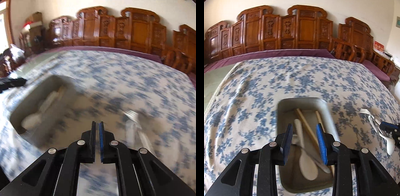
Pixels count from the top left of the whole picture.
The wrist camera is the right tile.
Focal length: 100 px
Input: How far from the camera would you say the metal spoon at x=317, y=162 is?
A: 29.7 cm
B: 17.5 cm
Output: B
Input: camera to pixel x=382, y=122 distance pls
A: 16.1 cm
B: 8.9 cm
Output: A
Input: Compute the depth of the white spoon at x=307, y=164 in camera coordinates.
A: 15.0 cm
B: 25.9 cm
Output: A
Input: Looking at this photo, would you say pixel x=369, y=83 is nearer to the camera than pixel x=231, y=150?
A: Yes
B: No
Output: B
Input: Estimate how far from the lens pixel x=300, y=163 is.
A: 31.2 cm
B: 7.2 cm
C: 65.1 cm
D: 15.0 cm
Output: D
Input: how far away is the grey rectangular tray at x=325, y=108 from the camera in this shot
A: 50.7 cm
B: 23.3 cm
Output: B
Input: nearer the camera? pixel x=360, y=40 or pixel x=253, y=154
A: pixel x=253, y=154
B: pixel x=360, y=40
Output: A
